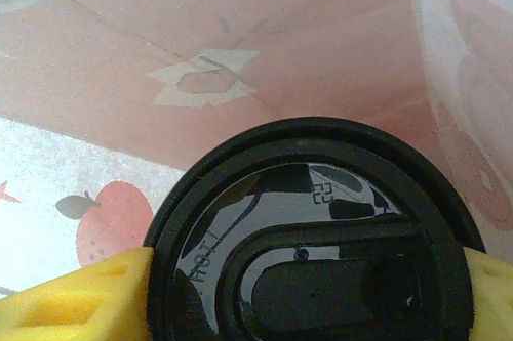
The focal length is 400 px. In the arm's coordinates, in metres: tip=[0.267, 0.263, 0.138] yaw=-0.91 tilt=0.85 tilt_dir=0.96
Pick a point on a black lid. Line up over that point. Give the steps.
Black lid: pixel (301, 223)
Going straight down, the gripper lands at: (304, 274)
Gap right in the picture ≈ 0.001 m
Gap up in the picture ≈ 0.012 m
Picture right, in the arm's axes = (cos(yaw), sin(yaw)) = (cos(-0.91), sin(-0.91)) = (0.614, -0.790)
Picture up, in the arm's axes = (-sin(yaw), cos(yaw)) = (0.790, 0.614)
Move = gap right · picture right + gap up · picture up = 0.001 · (0.614, -0.790) + 0.012 · (0.790, 0.614) = (0.010, 0.007) m
Goal = tip + move = (0.267, 0.263) + (0.010, 0.007) = (0.277, 0.270) m
Distance to move = √(0.010² + 0.007²) = 0.012 m
Already lined up (within 0.02 m)? 0.012 < 0.02, so yes
